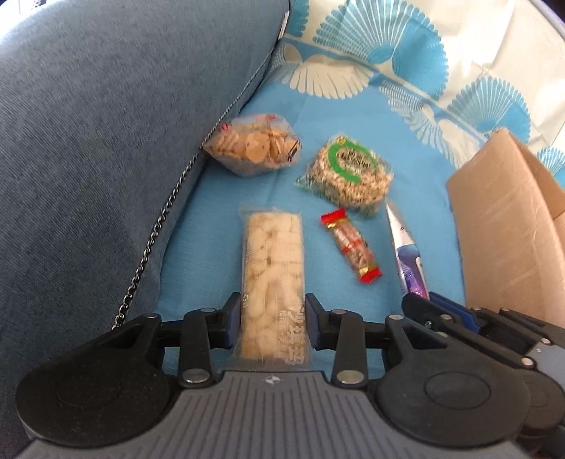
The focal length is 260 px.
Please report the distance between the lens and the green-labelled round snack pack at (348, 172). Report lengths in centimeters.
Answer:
23.9 centimeters.
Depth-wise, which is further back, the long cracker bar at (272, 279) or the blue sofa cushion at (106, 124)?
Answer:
The long cracker bar.
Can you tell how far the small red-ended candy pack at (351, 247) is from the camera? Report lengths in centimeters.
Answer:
21.6 centimeters.
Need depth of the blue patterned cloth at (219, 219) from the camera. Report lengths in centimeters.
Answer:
21.8 centimeters.
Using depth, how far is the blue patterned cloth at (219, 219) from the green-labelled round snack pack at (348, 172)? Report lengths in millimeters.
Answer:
127 millimeters.
